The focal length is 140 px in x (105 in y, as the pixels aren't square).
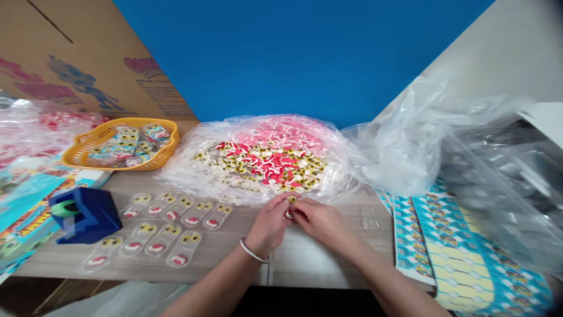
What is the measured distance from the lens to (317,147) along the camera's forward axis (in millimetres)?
407

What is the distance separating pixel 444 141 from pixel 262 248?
0.626m

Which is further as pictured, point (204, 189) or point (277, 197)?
point (204, 189)

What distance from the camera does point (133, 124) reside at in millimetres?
444

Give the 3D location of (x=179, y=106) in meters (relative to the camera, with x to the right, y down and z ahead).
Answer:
(-0.359, -0.250, 0.502)

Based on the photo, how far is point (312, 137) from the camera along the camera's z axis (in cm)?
41.3

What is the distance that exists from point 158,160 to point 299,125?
0.427 metres

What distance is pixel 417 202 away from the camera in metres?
0.392

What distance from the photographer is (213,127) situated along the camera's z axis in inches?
16.21

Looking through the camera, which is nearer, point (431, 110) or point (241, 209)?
point (241, 209)

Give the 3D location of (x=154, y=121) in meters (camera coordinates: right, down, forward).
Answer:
(-0.396, -0.156, 0.442)

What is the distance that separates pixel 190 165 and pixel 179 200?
12.8 cm

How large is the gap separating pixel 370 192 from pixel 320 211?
0.832 ft

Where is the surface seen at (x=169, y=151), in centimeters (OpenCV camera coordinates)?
(-32.4, -2.6, 41.1)

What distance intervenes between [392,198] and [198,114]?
67.0 cm

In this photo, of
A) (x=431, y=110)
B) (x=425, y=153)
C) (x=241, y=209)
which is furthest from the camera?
(x=431, y=110)

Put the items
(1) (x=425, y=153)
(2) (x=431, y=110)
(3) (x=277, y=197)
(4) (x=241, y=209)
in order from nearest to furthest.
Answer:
(3) (x=277, y=197) → (4) (x=241, y=209) → (1) (x=425, y=153) → (2) (x=431, y=110)

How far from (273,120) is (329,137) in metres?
0.184

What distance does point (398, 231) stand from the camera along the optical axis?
13.43 inches

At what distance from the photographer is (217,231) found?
0.330m

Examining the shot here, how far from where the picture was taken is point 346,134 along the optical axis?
0.461 meters

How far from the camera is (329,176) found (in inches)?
14.77
